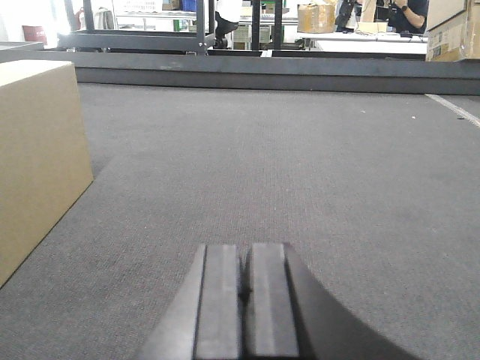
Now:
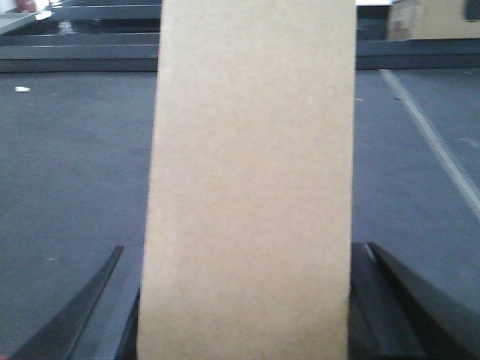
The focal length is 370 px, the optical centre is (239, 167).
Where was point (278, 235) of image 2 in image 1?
out of view
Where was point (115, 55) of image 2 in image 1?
[121, 66]
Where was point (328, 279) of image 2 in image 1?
out of view
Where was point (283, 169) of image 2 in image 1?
out of view
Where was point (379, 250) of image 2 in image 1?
on the gripper
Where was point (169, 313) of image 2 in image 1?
out of view
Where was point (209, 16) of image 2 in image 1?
out of view
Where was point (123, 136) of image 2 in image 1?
[122, 139]
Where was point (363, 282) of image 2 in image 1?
on the gripper
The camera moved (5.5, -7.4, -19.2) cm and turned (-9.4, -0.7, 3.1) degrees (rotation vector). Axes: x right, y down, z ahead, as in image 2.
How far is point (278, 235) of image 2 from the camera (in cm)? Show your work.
In image 1: out of view, so can't triangulate
Depth by eye ~ 8.8 cm
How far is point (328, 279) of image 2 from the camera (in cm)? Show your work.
In image 1: out of view, so can't triangulate
Depth by eye ~ 8.7 cm
